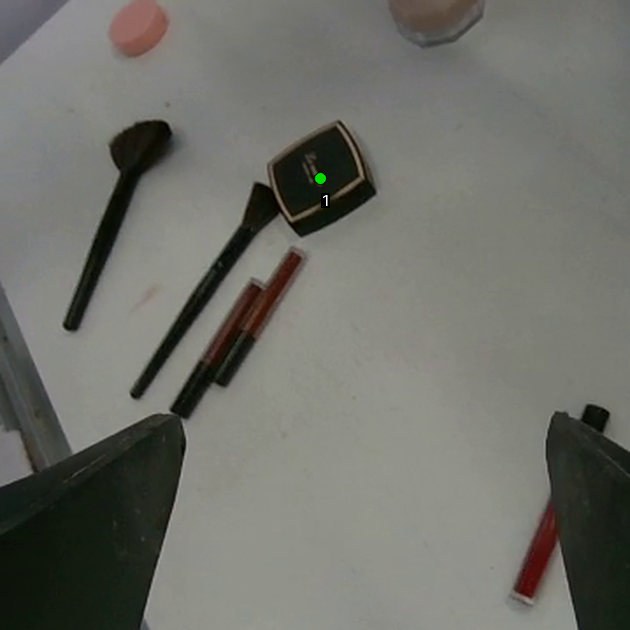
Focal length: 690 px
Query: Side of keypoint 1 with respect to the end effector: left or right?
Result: I'd say left.
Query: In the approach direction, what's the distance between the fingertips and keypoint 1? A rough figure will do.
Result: I'd say 12 inches.
